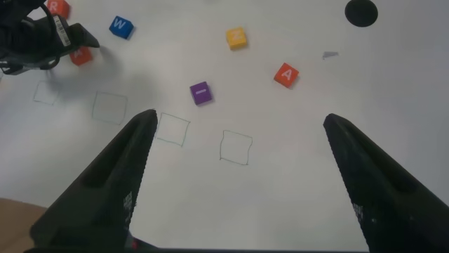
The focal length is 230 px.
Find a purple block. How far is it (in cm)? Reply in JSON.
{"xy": [200, 91], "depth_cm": 37.8}
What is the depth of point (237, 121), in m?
0.386
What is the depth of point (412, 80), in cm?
39.3
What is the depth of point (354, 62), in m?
0.399
